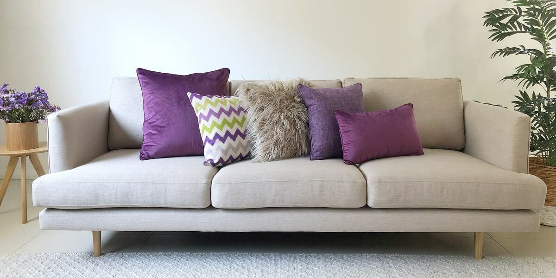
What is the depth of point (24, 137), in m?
2.740
